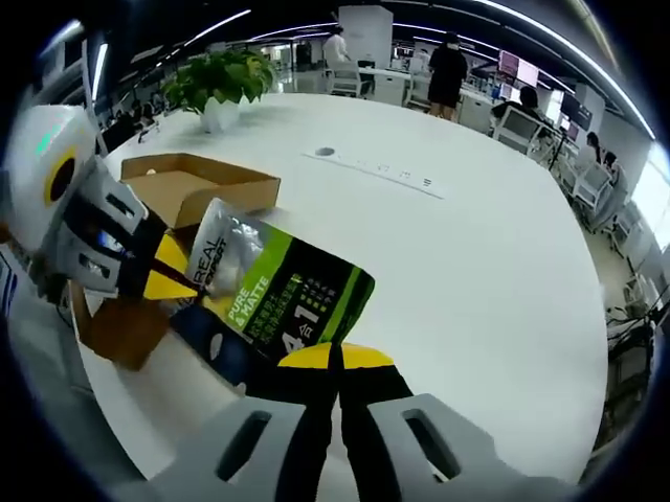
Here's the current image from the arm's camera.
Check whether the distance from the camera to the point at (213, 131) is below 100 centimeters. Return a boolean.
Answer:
true
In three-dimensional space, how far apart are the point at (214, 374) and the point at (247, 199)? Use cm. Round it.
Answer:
19 centimeters
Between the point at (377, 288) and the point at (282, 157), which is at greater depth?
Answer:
the point at (282, 157)
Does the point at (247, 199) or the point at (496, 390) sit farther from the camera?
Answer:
the point at (247, 199)
